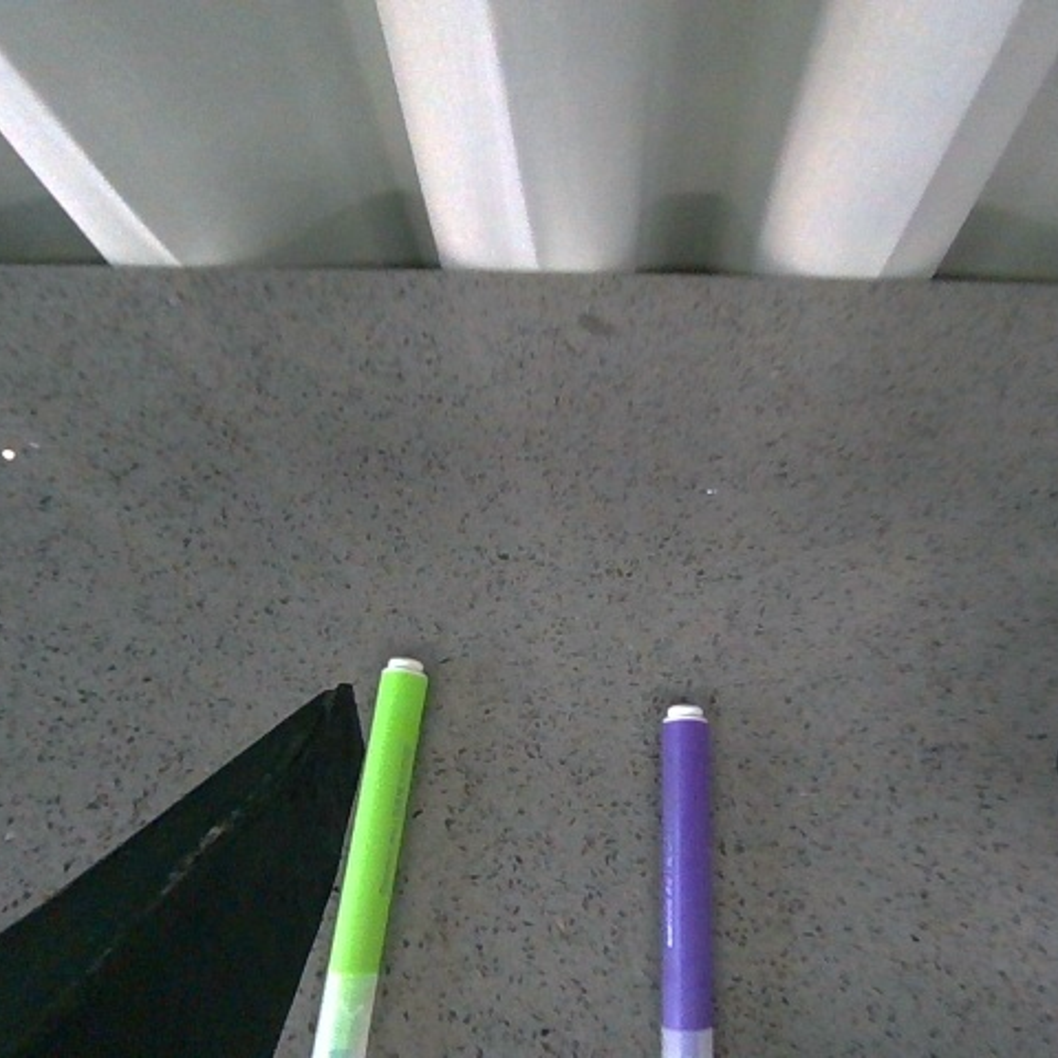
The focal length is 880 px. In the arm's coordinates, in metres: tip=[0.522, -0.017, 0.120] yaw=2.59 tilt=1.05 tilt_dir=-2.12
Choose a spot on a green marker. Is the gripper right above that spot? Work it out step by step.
Green marker: at (375, 849)
Going straight down, the gripper lands at: (638, 931)
Error right in the picture ≈ -0.084 m
Error up in the picture ≈ 0.021 m
Picture right, in the arm's axes = (cos(yaw), sin(yaw)) = (cos(2.59), sin(2.59)) = (-0.852, 0.524)
Picture up, in the arm's axes = (-sin(yaw), cos(yaw)) = (-0.524, -0.852)
Move = error right × picture right + error up × picture up = -0.084 × (-0.852, 0.524) + 0.021 × (-0.524, -0.852) = (0.061, -0.062) m
New position = tip + move = (0.522, -0.017) + (0.061, -0.062) = (0.583, -0.079) m
Length of the move = √(0.061² + (-0.062)²) = 0.087 m
Lined up (within 0.02 m)? 0.087 ≥ 0.02, so no
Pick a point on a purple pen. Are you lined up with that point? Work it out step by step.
Purple pen: at (684, 865)
Going straight down, the gripper lands at: (638, 931)
Error right in the picture ≈ 0.014 m
Error up in the picture ≈ 0.019 m
Picture right, in the arm's axes = (cos(yaw), sin(yaw)) = (cos(2.59), sin(2.59)) = (-0.852, 0.524)
Picture up, in the arm's axes = (-sin(yaw), cos(yaw)) = (-0.524, -0.852)
Move = error right × picture right + error up × picture up = 0.014 × (-0.852, 0.524) + 0.019 × (-0.524, -0.852) = (-0.022, -0.009) m
New position = tip + move = (0.522, -0.017) + (-0.022, -0.009) = (0.500, -0.026) m
Length of the move = √((-0.022)² + (-0.009)²) = 0.024 m
Lined up (within 0.02 m)? 0.024 ≥ 0.02, so no
